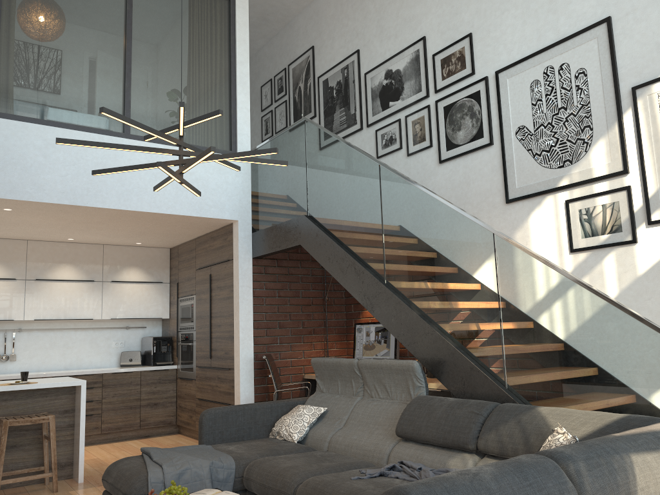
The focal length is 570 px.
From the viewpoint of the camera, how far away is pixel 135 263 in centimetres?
744

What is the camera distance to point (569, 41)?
4459mm

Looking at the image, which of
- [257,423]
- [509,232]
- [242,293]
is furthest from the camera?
[242,293]

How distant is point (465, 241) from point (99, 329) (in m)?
5.42

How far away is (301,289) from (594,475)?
4.70 metres

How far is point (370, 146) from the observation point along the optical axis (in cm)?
646

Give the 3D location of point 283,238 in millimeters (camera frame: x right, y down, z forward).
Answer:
(-455, -91, 5571)

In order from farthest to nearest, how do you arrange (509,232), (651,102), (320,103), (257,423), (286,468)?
1. (320,103)
2. (509,232)
3. (257,423)
4. (651,102)
5. (286,468)

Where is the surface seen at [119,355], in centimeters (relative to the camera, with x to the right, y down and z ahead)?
(-275, 141, 747)

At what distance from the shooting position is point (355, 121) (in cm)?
670

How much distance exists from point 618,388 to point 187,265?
213 inches

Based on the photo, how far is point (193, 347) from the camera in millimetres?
6866

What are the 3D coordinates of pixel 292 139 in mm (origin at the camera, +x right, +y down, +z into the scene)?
(-371, -1062, 5623)

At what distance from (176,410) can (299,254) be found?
8.74ft

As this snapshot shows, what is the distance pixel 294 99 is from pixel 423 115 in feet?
8.72

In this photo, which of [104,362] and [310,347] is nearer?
[310,347]

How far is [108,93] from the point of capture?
18.1 feet

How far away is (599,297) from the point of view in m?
2.95

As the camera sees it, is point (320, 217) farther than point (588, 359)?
Yes

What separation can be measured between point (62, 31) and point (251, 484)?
442cm

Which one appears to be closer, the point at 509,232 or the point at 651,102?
the point at 651,102

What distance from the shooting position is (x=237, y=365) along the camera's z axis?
5.87m

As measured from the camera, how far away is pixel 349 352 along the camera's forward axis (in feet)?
21.6
